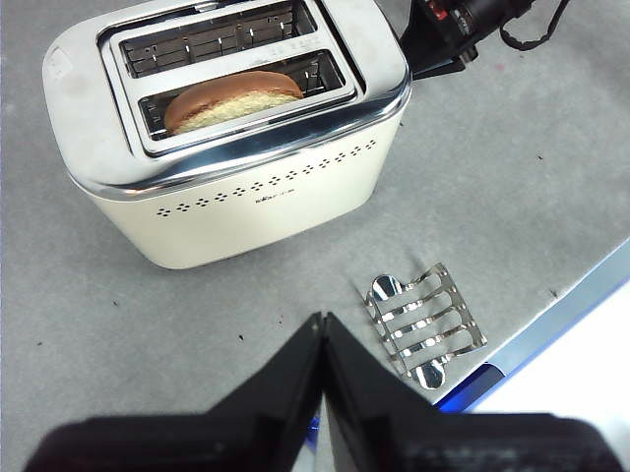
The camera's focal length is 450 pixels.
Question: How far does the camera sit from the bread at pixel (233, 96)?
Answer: 305 millimeters.

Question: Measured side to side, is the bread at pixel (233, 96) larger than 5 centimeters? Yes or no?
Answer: No.

